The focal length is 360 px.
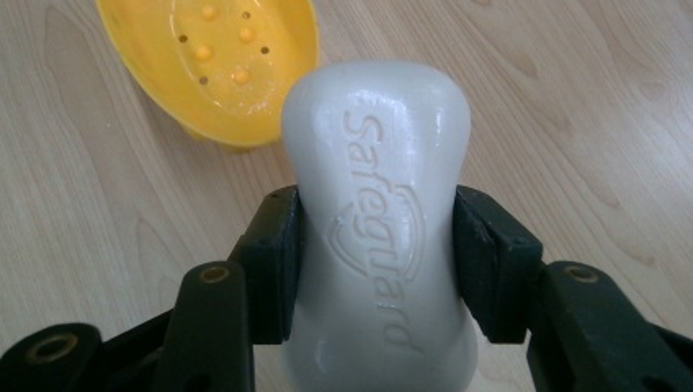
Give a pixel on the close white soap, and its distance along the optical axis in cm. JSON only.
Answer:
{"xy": [380, 203], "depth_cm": 7.0}

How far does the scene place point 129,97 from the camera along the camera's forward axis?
185 mm

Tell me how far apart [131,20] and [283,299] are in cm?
14.8

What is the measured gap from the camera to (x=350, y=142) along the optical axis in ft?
0.228

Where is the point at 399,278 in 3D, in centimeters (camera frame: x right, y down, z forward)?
(1.0, 1.6, 6.9)

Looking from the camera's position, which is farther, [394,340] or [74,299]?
[74,299]

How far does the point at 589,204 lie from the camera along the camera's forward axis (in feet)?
0.612

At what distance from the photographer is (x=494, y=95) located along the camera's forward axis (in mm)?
196

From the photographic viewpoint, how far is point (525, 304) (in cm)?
6.7

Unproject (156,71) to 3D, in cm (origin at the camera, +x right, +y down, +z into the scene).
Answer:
(-8.0, -5.3, 15.0)

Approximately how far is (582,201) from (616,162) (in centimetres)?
3.1

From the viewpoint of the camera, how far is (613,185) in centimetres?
18.9

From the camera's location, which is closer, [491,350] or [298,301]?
[298,301]

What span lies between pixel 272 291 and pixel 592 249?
183 millimetres

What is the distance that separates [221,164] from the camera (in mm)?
181

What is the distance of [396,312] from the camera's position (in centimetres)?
6.9

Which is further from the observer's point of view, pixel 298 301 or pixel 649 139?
pixel 649 139

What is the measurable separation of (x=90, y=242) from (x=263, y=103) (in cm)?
10.8
